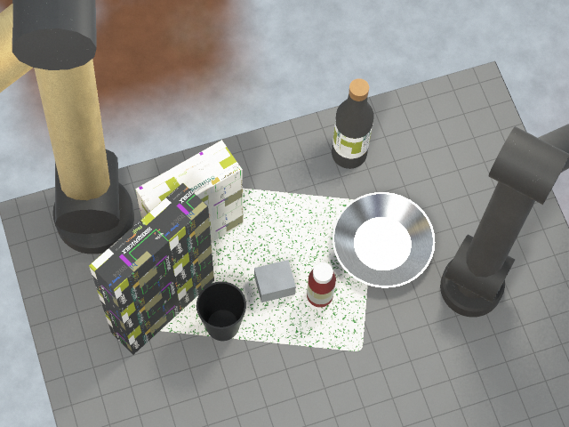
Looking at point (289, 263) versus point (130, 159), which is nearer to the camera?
point (289, 263)

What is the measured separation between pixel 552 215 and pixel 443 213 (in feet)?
0.59

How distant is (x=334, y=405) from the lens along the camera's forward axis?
204.1 centimetres

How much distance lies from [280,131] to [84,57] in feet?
2.29

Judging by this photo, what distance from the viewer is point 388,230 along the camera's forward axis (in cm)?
215.1

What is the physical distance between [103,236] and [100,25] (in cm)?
122.3

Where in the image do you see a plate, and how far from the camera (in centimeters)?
(383, 239), 214.5 centimeters

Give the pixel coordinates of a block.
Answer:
[275, 281]

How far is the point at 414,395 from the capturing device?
205.0cm

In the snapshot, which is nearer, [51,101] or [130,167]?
[51,101]

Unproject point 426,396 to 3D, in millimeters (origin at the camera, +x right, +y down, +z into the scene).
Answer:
(221, 285, 2050)

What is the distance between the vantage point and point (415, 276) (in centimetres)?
210.1

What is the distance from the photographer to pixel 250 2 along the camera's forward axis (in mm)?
3245

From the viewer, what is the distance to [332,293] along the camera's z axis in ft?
6.76

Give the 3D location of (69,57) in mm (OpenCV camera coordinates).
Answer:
(-255, -186, 1563)

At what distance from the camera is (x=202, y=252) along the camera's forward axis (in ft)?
6.43

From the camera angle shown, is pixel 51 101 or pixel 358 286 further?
pixel 358 286

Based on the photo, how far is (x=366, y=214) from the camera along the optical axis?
2157 millimetres

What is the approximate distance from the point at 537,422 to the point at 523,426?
0.02m
